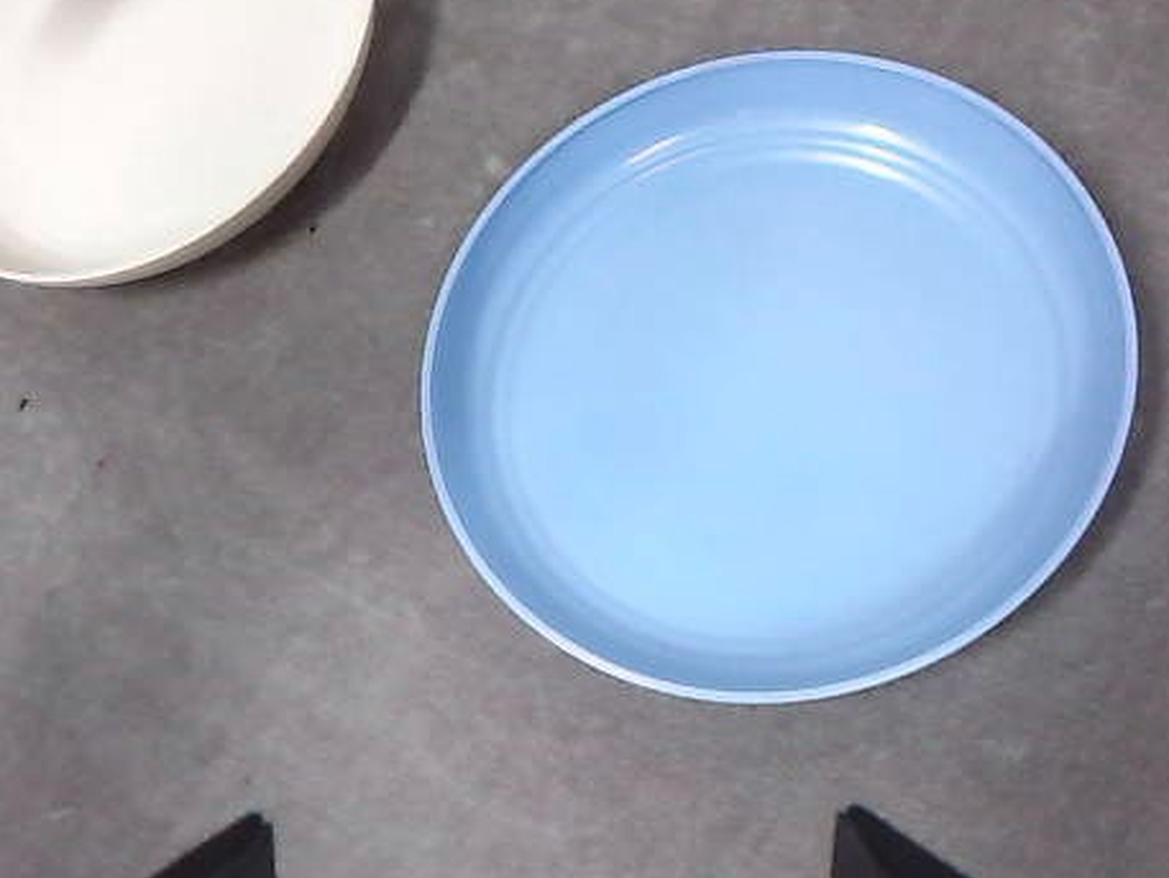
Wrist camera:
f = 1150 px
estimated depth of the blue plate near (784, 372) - 349 mm
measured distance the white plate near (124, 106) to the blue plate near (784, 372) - 271 mm
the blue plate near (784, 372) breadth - 200 mm
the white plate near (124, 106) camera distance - 434 mm
